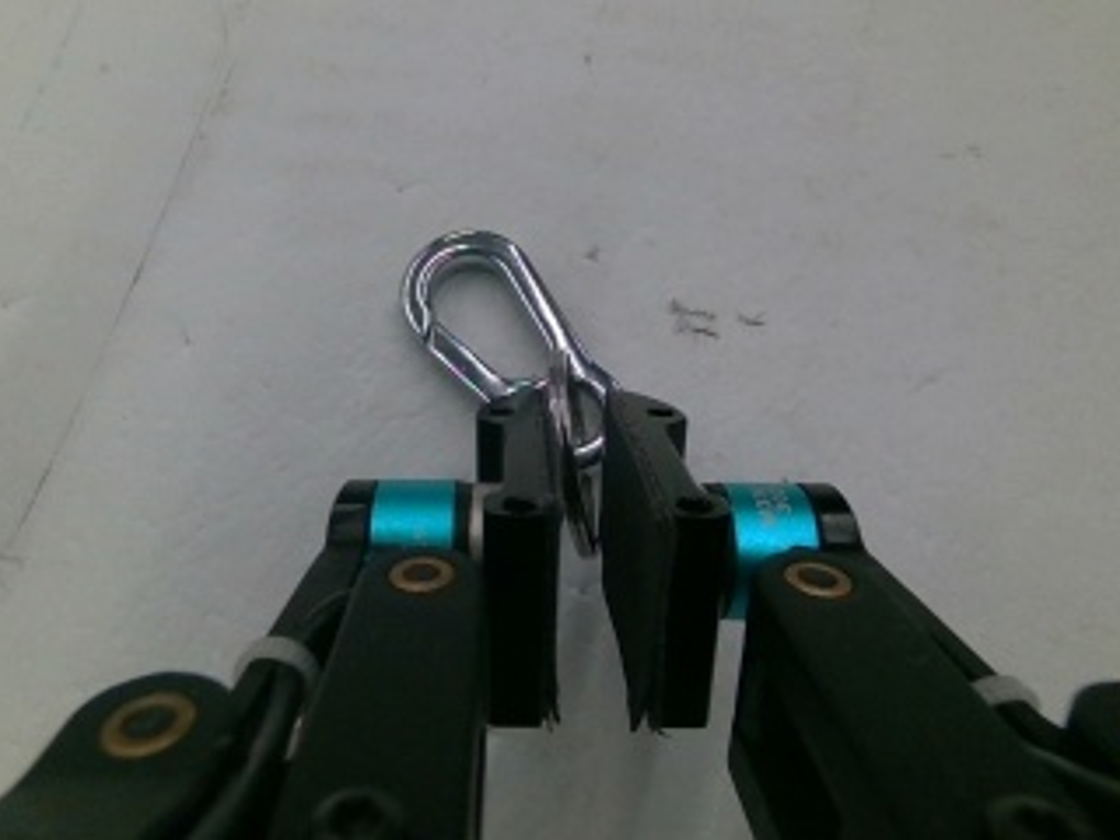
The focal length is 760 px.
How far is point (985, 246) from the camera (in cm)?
12.9
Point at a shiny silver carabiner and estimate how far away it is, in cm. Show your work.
Position in the image: (481, 253)
Endpoints: (476, 389), (558, 308)
Size in pixels = √((558 − 476)² + (389 − 308)²) = 115 px
Real size ≈ 2.0 cm
Depth = focal length × real size / size in pixels = 760 × 2.0 / 115 = 13.2 cm
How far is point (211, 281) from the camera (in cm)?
13.8
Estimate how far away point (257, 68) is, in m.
0.15
